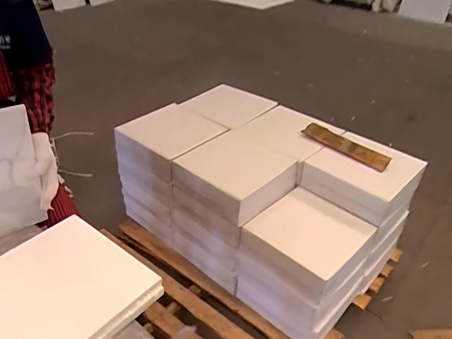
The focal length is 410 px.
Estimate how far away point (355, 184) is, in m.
1.399
